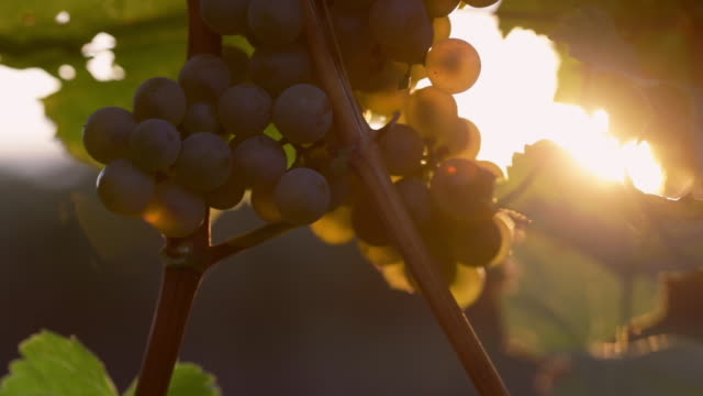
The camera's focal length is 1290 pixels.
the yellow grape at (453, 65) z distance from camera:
284 millimetres.
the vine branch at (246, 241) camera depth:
267 millimetres.
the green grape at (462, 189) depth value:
282 millimetres.
